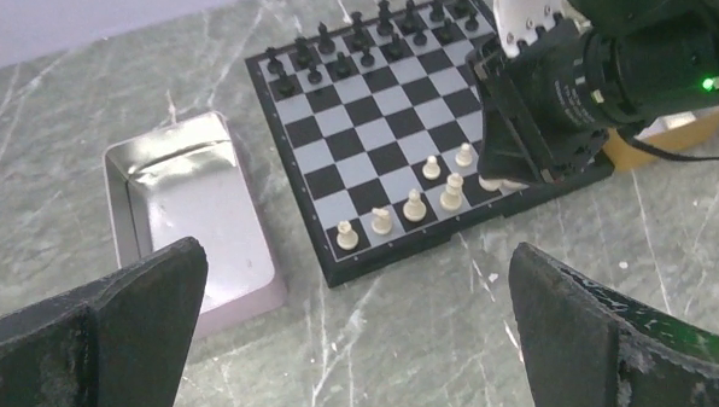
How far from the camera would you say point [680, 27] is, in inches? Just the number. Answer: 8.7
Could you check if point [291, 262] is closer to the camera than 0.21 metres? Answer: no
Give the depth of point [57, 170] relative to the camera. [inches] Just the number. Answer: 21.3
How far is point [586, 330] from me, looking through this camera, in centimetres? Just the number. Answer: 9.3
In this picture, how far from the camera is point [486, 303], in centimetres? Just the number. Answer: 43.3
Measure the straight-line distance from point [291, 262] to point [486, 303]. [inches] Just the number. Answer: 6.8
